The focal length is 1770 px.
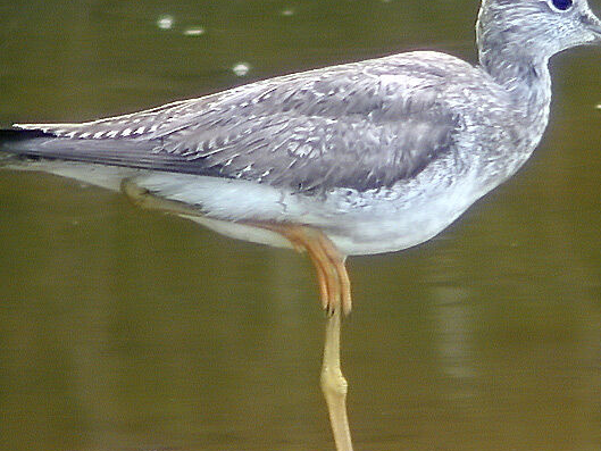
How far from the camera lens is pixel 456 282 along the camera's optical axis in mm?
7882

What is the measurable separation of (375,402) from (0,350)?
166 centimetres

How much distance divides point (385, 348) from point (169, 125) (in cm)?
148

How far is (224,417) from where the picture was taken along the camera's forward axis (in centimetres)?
684

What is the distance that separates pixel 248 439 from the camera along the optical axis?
665cm

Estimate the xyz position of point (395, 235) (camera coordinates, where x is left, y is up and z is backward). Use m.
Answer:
(-0.35, -0.04, -6.45)

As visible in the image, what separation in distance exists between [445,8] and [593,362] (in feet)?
15.9

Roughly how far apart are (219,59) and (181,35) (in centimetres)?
70

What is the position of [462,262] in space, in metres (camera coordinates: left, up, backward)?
(-0.74, -0.17, -8.08)

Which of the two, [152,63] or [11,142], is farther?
[152,63]

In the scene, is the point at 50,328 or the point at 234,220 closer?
the point at 234,220

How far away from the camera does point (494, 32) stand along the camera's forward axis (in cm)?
696

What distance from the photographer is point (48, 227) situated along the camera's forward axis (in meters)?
8.74

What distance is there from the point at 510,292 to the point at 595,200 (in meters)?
1.07

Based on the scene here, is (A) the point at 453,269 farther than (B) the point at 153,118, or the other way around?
(A) the point at 453,269

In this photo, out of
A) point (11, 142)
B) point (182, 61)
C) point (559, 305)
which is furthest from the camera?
point (182, 61)

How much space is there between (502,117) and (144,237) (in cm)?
251

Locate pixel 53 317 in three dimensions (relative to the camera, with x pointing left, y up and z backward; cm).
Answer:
(108, -40, -775)

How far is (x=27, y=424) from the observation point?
6865 mm

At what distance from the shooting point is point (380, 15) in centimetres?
1141

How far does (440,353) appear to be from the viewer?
7.19m

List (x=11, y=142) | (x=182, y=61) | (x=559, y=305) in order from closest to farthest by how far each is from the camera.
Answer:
(x=11, y=142) < (x=559, y=305) < (x=182, y=61)

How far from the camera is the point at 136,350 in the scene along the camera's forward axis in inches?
292
